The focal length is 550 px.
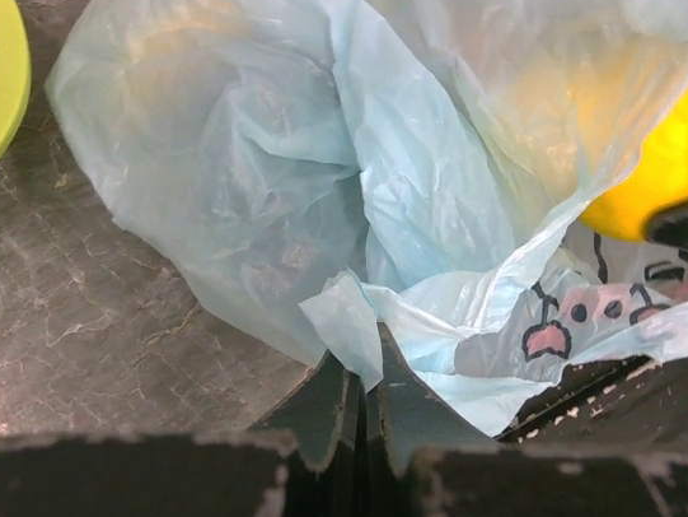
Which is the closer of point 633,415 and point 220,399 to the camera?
point 220,399

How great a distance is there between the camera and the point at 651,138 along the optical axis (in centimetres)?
17.4

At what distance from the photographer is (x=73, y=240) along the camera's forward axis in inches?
9.59

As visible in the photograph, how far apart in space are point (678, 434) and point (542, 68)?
28.2cm

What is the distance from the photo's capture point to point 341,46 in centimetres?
19.4

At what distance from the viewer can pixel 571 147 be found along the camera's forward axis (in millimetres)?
176

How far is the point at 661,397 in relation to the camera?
34.6 cm

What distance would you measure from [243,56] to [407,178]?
79mm

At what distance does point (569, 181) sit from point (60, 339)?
0.681ft

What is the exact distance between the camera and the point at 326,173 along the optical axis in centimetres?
20.5

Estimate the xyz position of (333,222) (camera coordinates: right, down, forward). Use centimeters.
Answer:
(-0.3, -1.3, 20.5)

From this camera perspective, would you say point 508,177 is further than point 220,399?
No

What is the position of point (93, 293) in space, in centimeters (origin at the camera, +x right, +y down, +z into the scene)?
(-10.7, 1.5, 24.1)

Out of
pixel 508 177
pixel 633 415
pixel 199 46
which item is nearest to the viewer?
pixel 508 177

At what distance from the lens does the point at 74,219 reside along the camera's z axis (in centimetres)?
24.5

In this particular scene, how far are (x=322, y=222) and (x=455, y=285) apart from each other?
67 millimetres

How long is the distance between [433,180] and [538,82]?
0.051 metres

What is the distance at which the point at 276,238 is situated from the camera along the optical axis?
205 millimetres

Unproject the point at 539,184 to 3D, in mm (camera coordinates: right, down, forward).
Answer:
(66, -25, 181)

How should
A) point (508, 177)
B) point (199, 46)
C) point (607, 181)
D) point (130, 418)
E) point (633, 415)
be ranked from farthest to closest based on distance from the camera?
point (633, 415) → point (130, 418) → point (199, 46) → point (508, 177) → point (607, 181)

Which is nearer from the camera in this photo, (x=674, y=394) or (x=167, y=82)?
(x=167, y=82)

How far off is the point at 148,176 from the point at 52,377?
0.303ft

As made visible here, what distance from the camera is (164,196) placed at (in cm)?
21.3
